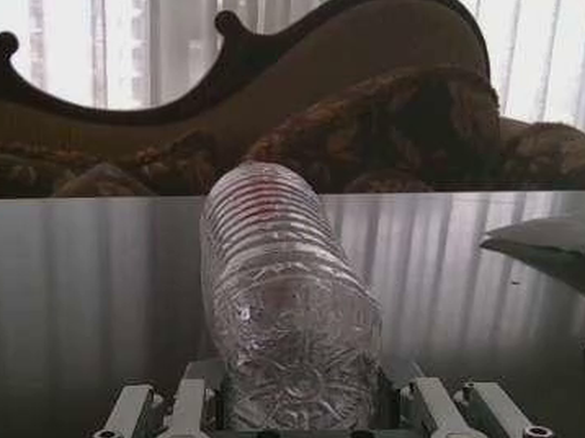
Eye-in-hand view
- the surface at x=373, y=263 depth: 0.40 m
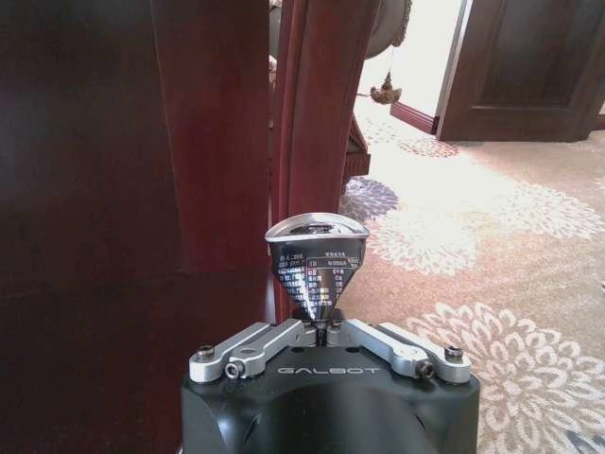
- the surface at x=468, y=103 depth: 1.76 m
